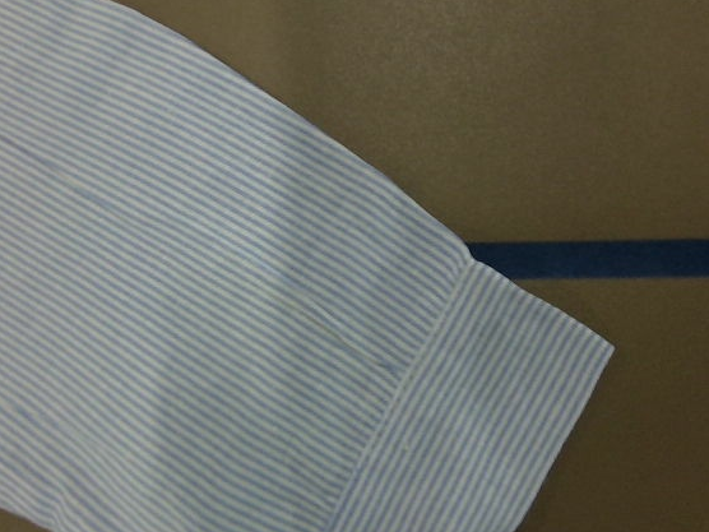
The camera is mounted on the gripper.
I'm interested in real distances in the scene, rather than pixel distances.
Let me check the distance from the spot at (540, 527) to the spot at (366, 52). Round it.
Roughly 14 cm
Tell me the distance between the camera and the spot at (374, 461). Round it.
Roughly 16 cm
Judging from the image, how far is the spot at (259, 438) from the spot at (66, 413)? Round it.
Roughly 6 cm
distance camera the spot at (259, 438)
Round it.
Roughly 16 cm
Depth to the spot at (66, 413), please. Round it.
Roughly 17 cm
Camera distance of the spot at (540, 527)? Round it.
Roughly 15 cm
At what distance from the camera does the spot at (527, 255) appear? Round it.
Roughly 16 cm
